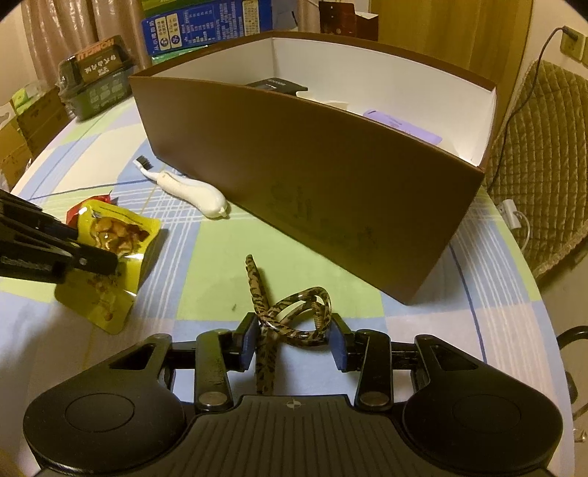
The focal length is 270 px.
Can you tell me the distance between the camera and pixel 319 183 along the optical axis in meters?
0.163

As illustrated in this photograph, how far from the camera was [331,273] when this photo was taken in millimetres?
208

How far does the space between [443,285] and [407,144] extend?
0.137 m

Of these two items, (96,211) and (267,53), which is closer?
(96,211)

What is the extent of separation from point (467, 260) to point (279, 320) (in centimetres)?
17.3

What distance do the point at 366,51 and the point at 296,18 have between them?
0.373 meters

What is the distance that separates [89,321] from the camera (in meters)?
0.184

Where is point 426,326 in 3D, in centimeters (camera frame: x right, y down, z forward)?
(9.7, 5.2, 17.8)

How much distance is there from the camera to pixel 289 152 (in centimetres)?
16.0

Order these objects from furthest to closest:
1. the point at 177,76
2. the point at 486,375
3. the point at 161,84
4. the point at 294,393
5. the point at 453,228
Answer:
the point at 177,76, the point at 161,84, the point at 294,393, the point at 453,228, the point at 486,375

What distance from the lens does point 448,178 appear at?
0.337 ft

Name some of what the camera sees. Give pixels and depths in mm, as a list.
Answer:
- box (312,183): 166 mm
- dark green crate (96,87): 420 mm

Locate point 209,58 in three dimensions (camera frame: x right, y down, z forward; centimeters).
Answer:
(-11.2, -26.6, 29.0)

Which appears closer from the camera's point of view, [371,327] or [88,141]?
[371,327]

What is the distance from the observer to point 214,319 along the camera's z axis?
18.8cm

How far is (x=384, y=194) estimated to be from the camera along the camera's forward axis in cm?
13.5

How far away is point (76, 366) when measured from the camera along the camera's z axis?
15.9 cm

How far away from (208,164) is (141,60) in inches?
20.18
